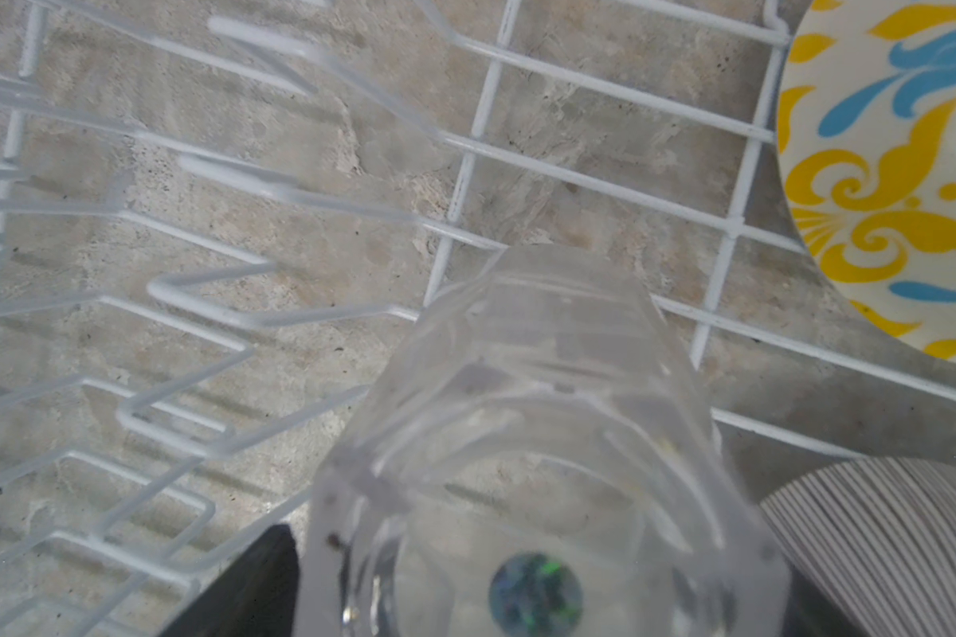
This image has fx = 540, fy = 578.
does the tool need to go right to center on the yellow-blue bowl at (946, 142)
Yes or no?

Yes

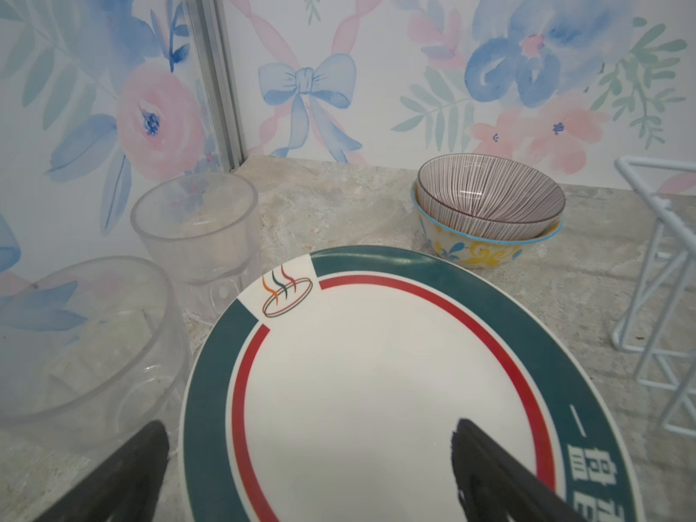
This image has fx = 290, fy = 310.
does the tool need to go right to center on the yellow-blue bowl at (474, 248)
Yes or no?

Yes

